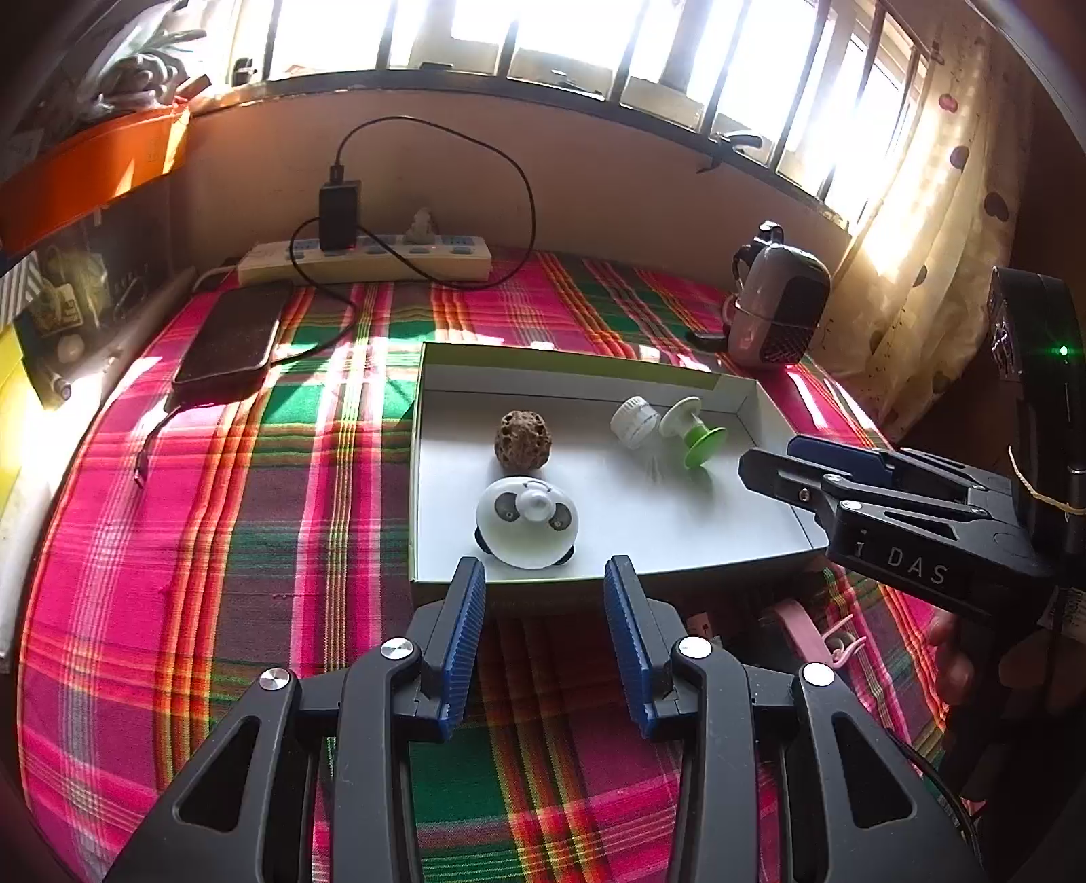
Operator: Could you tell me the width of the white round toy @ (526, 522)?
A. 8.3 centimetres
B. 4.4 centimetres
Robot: B. 4.4 centimetres
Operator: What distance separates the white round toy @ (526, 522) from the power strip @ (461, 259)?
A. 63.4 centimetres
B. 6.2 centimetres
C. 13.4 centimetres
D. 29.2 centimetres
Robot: D. 29.2 centimetres
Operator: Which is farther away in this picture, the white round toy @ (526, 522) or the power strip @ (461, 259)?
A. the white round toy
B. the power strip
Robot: B. the power strip
